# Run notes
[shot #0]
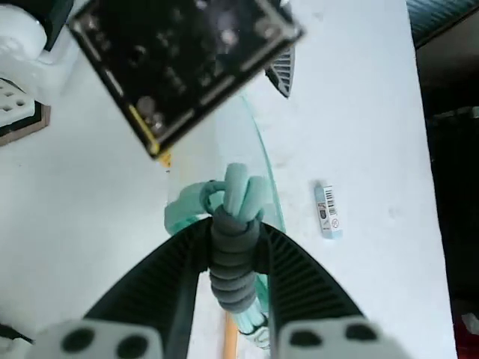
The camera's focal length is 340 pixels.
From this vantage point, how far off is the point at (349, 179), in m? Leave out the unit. 0.407
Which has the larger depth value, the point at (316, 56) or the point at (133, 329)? point at (316, 56)
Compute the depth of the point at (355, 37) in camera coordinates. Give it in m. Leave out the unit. 0.449
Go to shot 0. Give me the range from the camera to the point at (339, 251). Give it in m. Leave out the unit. 0.383
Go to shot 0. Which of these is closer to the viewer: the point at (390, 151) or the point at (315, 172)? point at (315, 172)
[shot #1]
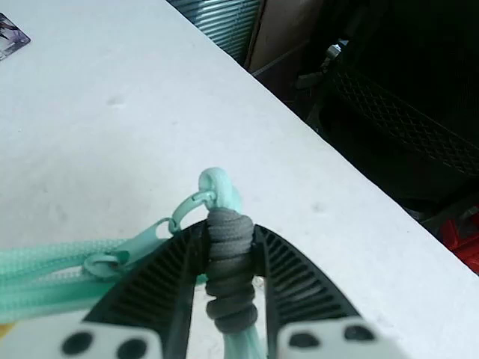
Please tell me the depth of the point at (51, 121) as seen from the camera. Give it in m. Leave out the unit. 0.340
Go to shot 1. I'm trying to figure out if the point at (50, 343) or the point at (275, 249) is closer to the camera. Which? point at (50, 343)
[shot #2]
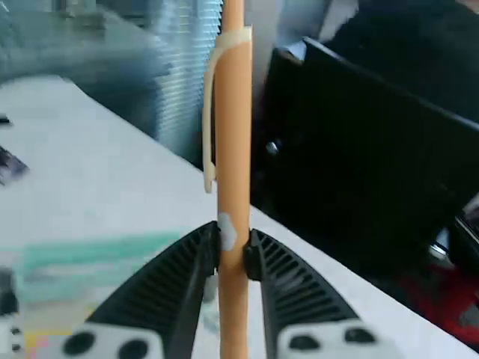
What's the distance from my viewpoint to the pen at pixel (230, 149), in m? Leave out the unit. 0.112
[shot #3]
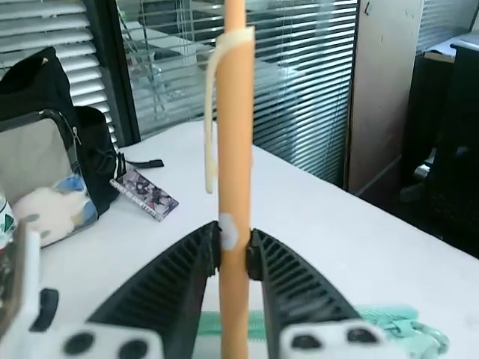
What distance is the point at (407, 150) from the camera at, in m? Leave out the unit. 1.340
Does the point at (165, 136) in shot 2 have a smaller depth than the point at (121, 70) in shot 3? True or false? False
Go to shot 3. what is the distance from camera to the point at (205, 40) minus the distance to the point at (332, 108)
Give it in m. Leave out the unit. -0.340
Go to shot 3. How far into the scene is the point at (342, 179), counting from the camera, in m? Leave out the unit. 1.145
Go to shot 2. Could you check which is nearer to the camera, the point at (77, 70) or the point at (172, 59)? point at (77, 70)
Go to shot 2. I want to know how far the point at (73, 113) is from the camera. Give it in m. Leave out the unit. 0.621
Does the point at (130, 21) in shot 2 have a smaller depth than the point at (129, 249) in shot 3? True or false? False
